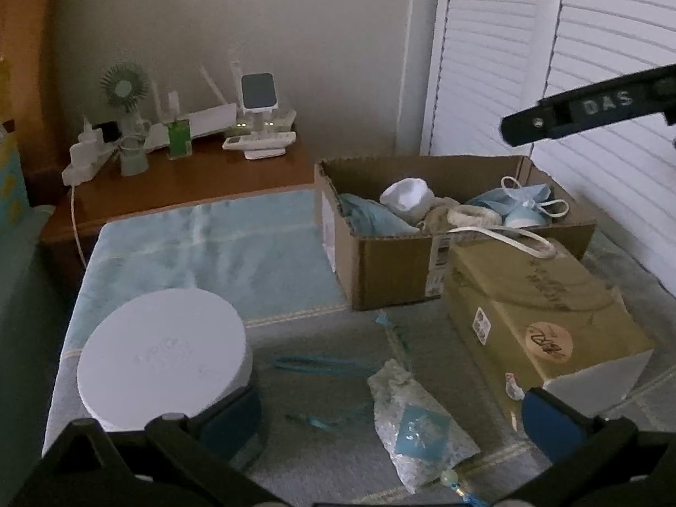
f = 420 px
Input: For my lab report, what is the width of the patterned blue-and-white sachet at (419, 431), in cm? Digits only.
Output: 3.9
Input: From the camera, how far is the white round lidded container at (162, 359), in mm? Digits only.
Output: 177
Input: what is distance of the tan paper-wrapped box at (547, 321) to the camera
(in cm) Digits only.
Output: 23.1
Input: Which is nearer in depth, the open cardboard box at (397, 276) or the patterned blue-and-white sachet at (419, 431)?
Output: patterned blue-and-white sachet
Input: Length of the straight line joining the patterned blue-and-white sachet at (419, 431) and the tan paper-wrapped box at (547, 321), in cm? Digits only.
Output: 9.7
